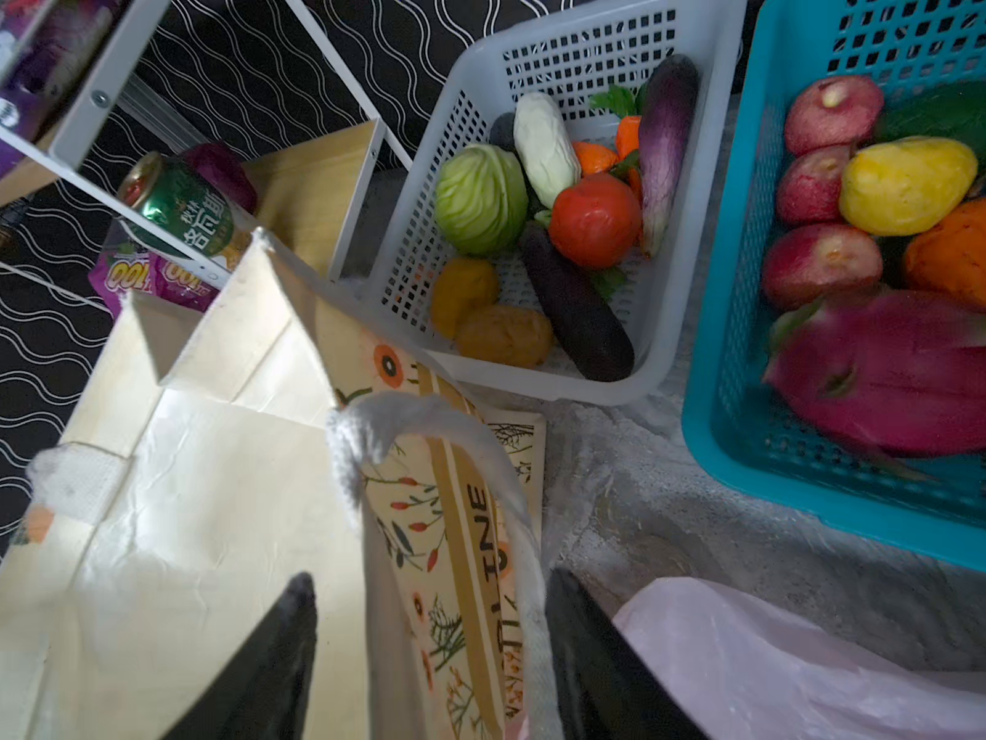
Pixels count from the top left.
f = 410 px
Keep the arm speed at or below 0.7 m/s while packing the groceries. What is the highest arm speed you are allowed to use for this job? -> The highest allowed arm speed is 0.7 m/s.
Am I, at my fingertips, closer than 5.5 in to the small green can @ (183,211)? Write 1 for yes and 0 for no. -> 0
How big is the sideways gap from the hand to the teal plastic basket @ (719,383), and which way? -> right by 6.7 in
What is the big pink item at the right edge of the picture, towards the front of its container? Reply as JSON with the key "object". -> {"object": "dragon fruit"}
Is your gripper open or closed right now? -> It is open.
What distance along the pointing axis separates the jaws from the pink dragon fruit @ (898,371)? -> 4.8 in
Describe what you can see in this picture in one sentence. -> A cream paper bag with a floral print and a white handle is in front of the gripper, with a white basket of vegetables and a teal basket of fruit behind it on a grey surface, and a shelf holding a green can and snack packages at the upper left.
